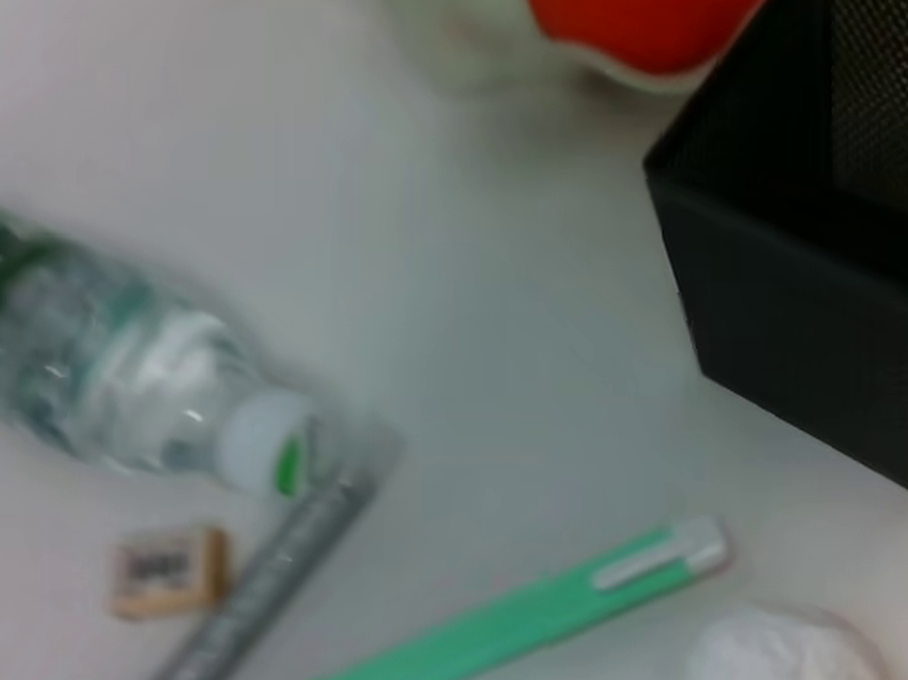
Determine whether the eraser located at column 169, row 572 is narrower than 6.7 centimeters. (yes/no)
Yes.

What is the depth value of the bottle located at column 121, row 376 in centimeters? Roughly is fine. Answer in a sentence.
The camera is separated from the bottle located at column 121, row 376 by 30 centimeters.

